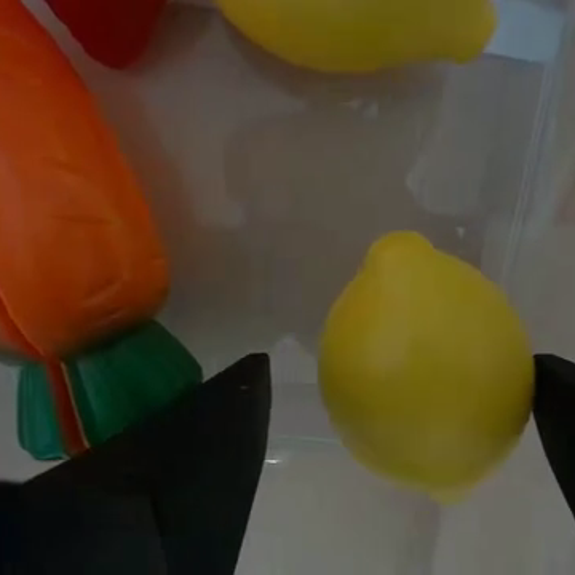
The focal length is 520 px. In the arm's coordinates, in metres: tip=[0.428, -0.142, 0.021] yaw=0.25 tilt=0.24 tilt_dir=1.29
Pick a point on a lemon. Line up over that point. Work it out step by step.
Lemon: at (425, 364)
Going straight down, the gripper lands at: (404, 382)
Offset right in the image ≈ 0.001 m
Offset up in the image ≈ 0.007 m
Image right, in the arm's axes = (cos(yaw), sin(yaw)) = (cos(0.25), sin(0.25)) = (0.969, 0.247)
Image up, in the arm's axes = (-sin(yaw), cos(yaw)) = (-0.247, 0.969)
Move = offset right · image right + offset up · image up = 0.001 · (0.969, 0.247) + 0.007 · (-0.247, 0.969) = (-0.001, 0.007) m
Goal = tip + move = (0.428, -0.142) + (-0.001, 0.007) = (0.427, -0.135) m
Distance to move = √((-0.001)² + 0.007²) = 0.007 m
Already lined up (within 0.02 m)? 0.007 < 0.02, so yes
